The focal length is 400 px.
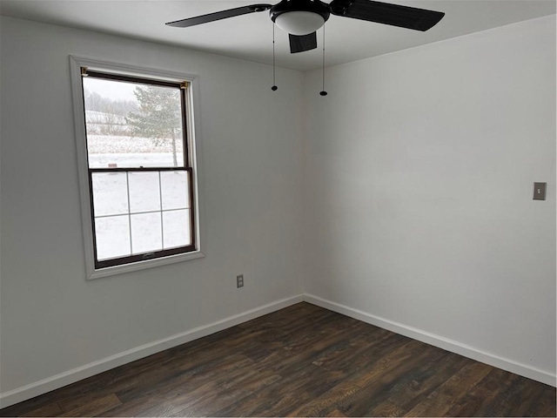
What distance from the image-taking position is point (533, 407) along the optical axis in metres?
2.48

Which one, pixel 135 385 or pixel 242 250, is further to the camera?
pixel 242 250

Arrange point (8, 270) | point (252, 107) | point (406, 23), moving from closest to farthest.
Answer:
point (406, 23) < point (8, 270) < point (252, 107)

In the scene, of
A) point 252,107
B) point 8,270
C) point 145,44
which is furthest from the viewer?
point 252,107

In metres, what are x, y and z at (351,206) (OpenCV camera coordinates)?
(0.69, -0.02, 3.83)

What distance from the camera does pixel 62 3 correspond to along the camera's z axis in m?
2.24

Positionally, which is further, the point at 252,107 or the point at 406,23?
the point at 252,107

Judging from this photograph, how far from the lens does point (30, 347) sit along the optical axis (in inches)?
104

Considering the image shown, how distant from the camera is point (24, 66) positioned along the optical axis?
250 centimetres

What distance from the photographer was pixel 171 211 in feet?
10.9

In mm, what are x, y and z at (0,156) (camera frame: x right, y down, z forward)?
(-1696, -321, 2445)

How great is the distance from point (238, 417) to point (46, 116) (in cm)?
226

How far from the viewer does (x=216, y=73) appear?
3.42 m

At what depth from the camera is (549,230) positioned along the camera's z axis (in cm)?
264

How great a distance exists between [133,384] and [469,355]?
98.5 inches

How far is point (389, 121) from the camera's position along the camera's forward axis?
11.3ft

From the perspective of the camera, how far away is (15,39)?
245 cm

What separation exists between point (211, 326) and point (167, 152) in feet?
5.14

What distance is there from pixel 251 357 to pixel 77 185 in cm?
181

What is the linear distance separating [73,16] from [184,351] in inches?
99.2

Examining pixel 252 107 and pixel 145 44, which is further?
pixel 252 107

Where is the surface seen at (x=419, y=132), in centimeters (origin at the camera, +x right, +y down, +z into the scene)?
(115, -62, 325)

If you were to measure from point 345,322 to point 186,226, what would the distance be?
68.2 inches
